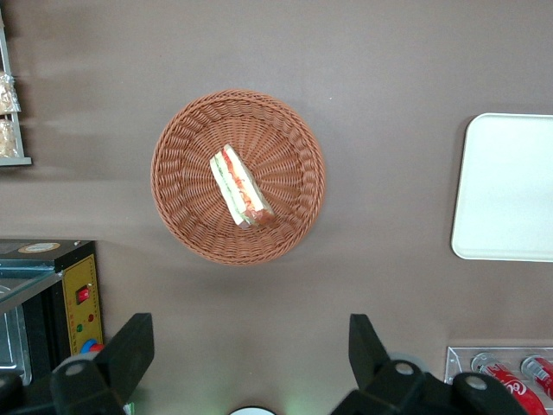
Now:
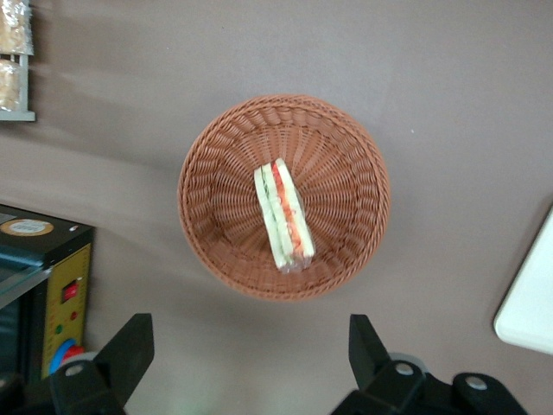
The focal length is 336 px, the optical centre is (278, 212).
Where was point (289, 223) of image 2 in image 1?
[240, 189]
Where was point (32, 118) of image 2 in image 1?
[29, 161]
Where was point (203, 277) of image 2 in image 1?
[192, 264]
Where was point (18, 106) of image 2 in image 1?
[16, 153]
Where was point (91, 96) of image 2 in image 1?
[71, 134]
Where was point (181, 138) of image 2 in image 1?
[148, 150]
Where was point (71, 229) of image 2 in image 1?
[75, 243]
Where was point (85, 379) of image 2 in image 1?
on the gripper
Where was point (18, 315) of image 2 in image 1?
[43, 315]
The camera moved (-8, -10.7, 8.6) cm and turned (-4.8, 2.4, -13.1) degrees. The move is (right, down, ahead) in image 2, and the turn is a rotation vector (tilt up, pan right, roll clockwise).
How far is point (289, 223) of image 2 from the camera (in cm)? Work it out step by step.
In image 1: (240, 189)
Lens distortion: small
With the camera's turn undone = (240, 189) rotated by (4.8, -2.4, 13.1) degrees = (235, 151)
Disparity in y = 151 - 223 = -72 px
Pixels from centre = 151 - 212 = -61 px
Depth = (focal length * move down - pixels from centre * move ahead) / disparity = (336 * (-10.7) - (-61) * 8.6) / (-72) = (-3595.2 - (-524.6)) / (-72) = -3070.6 / (-72) = 42.6 cm
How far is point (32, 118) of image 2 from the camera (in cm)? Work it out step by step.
In image 1: (29, 161)
Lens distortion: small
With the camera's turn undone = (29, 161) rotated by (4.8, -2.4, 13.1) degrees = (23, 69)
Disparity in y = 69 - 118 = -49 px
Pixels from centre = 69 - 212 = -143 px
Depth = (focal length * move down - pixels from centre * move ahead) / disparity = (336 * (-10.7) - (-143) * 8.6) / (-49) = (-3595.2 - (-1229.8)) / (-49) = -2365.4 / (-49) = 48.3 cm
